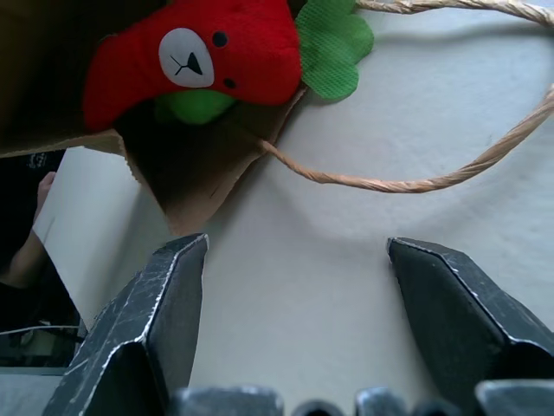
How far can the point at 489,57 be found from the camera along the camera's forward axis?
0.102 metres

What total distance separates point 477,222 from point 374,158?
0.131ft

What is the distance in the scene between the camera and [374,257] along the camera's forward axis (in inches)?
4.30

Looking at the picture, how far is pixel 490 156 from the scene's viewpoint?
89mm

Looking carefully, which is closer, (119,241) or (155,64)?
(155,64)

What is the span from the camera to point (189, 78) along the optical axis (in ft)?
0.461

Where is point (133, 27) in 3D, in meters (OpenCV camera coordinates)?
(-0.057, -0.075, 0.140)

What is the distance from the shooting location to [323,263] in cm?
12.1

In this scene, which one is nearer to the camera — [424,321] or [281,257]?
[424,321]

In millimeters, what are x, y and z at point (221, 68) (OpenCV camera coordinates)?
(-20, -55, 135)

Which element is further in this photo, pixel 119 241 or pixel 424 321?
pixel 119 241

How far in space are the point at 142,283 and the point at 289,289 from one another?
2.68 inches

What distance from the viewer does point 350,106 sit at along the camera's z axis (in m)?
0.134

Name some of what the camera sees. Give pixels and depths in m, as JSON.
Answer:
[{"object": "red chili toy", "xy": [195, 61], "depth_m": 0.134}, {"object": "lime-green toy", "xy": [195, 105], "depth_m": 0.161}]

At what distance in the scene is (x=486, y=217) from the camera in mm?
92

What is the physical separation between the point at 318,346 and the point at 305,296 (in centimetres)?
1.7

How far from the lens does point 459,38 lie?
0.111m
